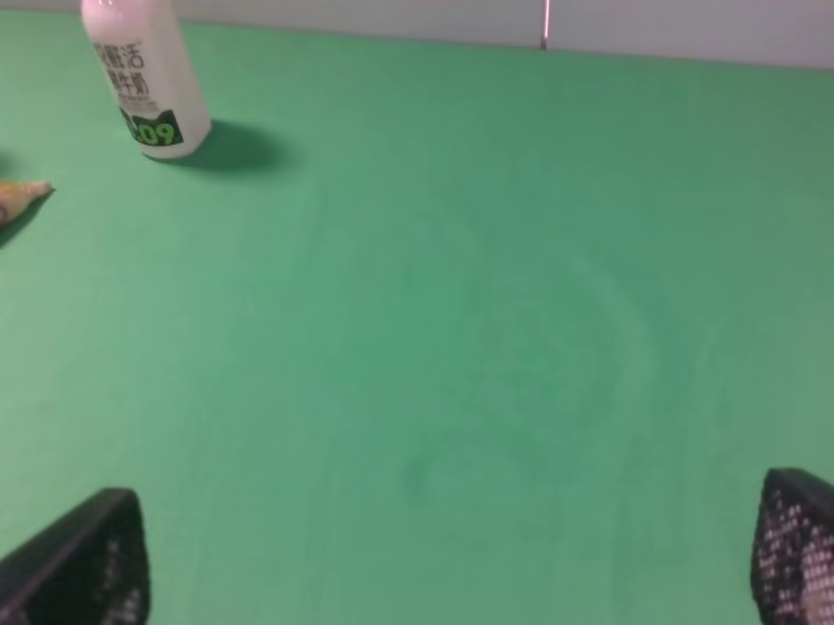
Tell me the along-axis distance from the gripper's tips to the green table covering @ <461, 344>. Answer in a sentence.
Depth-wise, along the approach, the green table covering @ <461, 344> lies in front of the fingers by 318 mm.
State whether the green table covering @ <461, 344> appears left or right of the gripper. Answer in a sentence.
To center on the green table covering @ <461, 344>, the arm must translate right.
